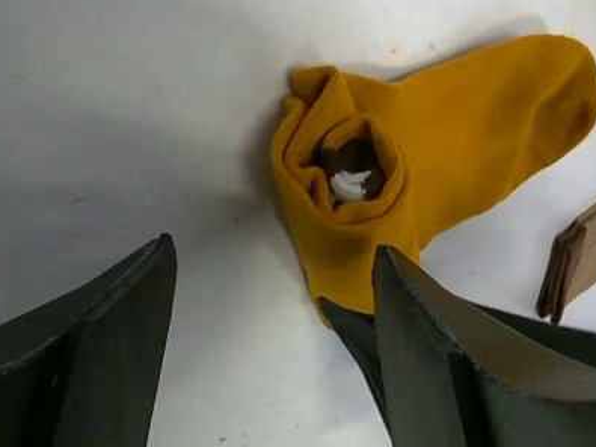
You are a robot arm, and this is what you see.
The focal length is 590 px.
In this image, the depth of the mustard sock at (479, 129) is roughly 0.247m.
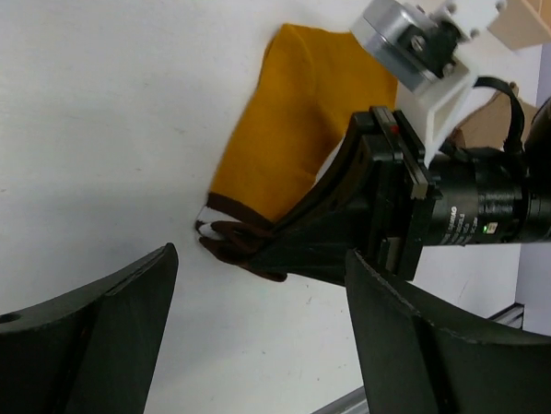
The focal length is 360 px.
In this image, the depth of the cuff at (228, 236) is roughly 0.226m.
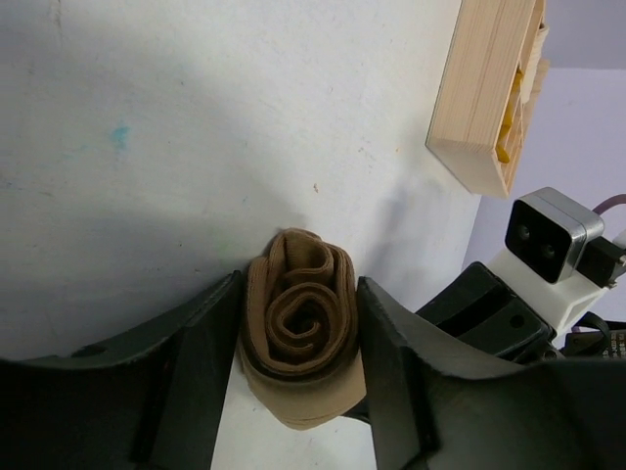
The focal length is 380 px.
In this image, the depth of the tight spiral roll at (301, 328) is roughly 0.148m.
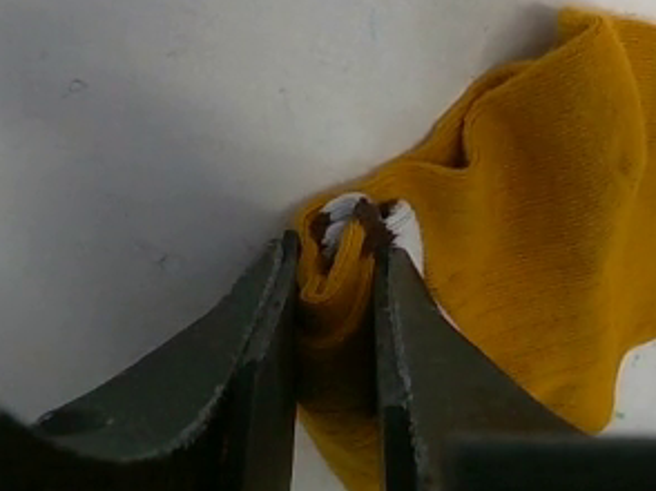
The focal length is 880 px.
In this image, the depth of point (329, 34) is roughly 0.144m.
